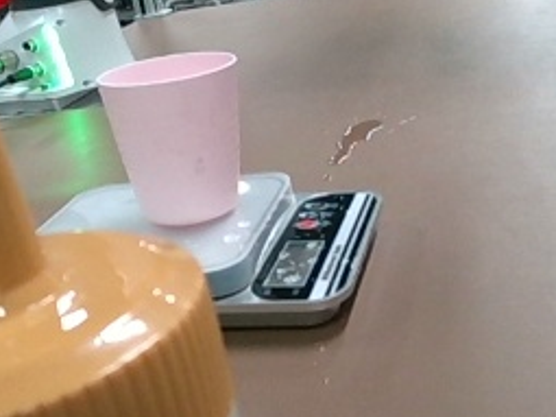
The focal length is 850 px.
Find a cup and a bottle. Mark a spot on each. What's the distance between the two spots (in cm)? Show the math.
Cup: pixel (171, 105), depth ≈ 43.1 cm
Bottle: pixel (22, 415), depth ≈ 8.3 cm
Offset in the image plane ≈ 8.9 cm
Depth offset = 43.1 − 8.3 = 34.8 cm
Straight-line distance = √(offset in the image plane² + depth offset²) = √(8.9² + 34.8²) = 35.9 cm
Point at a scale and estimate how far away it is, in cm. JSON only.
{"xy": [284, 263], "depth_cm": 44.2}
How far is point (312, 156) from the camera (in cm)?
67.1
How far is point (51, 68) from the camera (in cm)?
103.3
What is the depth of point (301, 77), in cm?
94.2
